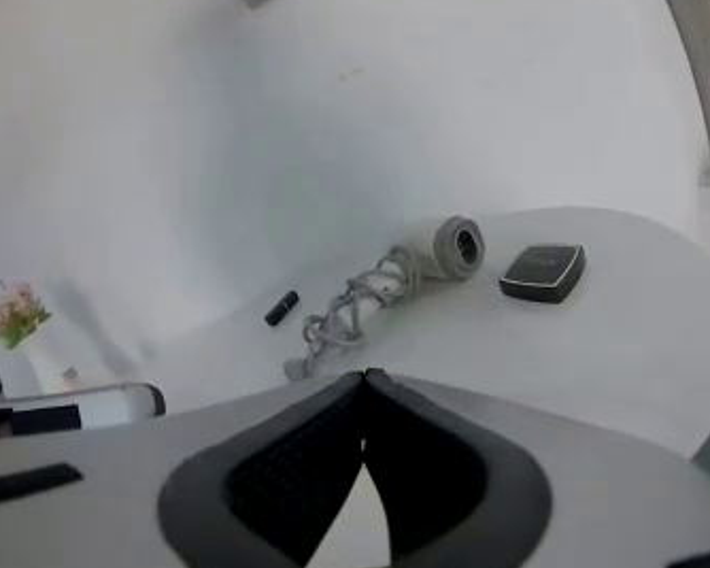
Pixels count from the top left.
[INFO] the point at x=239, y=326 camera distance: 60 centimetres
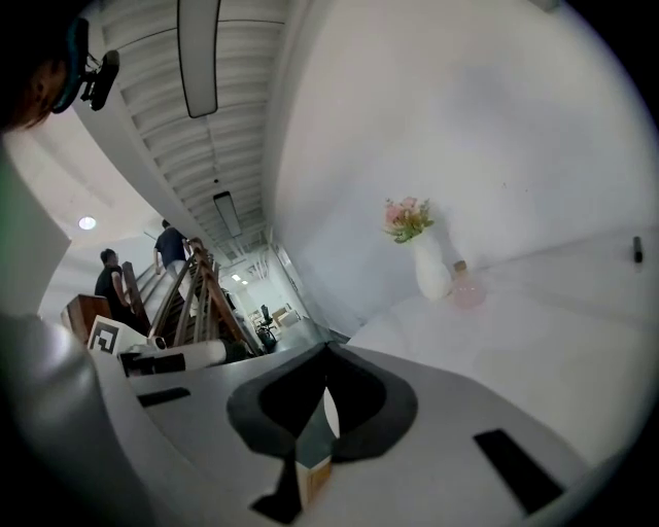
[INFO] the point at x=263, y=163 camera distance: 165 centimetres
